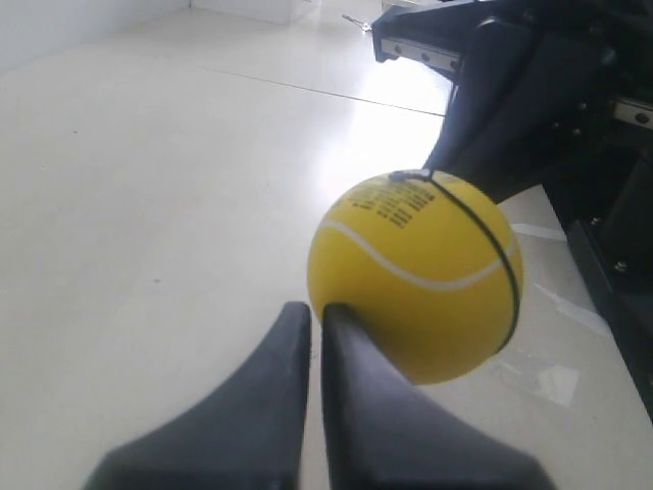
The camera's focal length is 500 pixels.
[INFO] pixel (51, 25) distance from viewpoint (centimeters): 72.5
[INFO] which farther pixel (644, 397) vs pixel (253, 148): pixel (253, 148)
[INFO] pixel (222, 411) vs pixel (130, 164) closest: pixel (222, 411)
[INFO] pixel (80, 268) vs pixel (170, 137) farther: pixel (170, 137)
